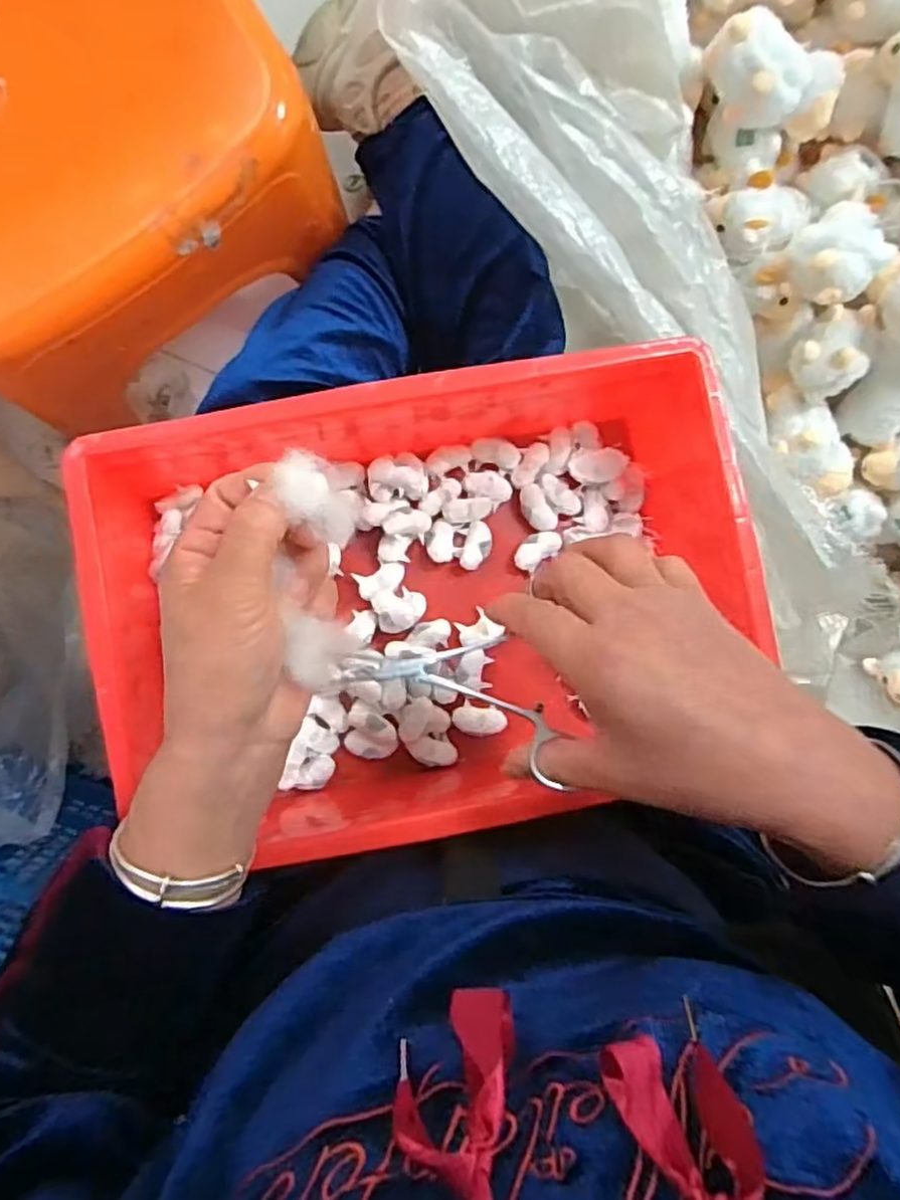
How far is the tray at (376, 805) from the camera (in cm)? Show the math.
Opposite edges: (88, 668), (756, 547)
Actual span ~ 41.5 cm
Span in pixels = sqrt((756 - 88)**2 + (668 - 547)**2) = 679 px
Focal length ~ 700 px
Distance = focal length * actual span / span in pixels = 700 * 41.5 / 679 = 42.8 cm
